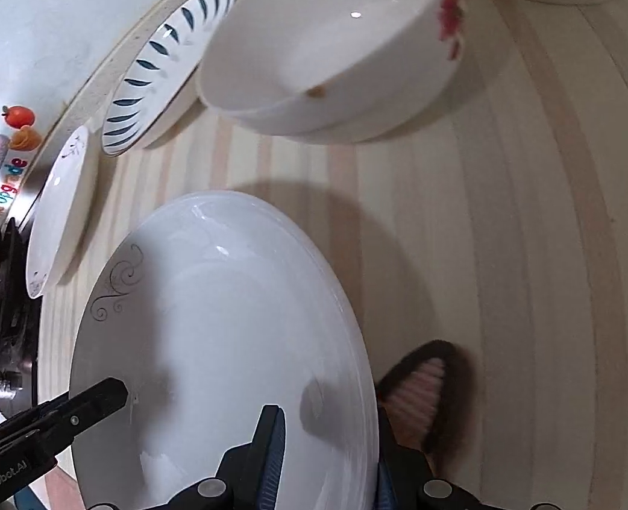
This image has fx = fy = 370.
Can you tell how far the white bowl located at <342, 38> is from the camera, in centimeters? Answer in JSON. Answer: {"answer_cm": 17.3}
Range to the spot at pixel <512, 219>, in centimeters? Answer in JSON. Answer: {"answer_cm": 11.3}
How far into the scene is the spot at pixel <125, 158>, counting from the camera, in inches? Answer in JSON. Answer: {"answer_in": 12.3}
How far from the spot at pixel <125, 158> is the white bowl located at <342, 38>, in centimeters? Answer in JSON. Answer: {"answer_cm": 23.7}
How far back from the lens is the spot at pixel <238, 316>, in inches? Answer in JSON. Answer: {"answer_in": 6.1}
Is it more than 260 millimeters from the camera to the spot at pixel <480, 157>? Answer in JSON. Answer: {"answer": false}
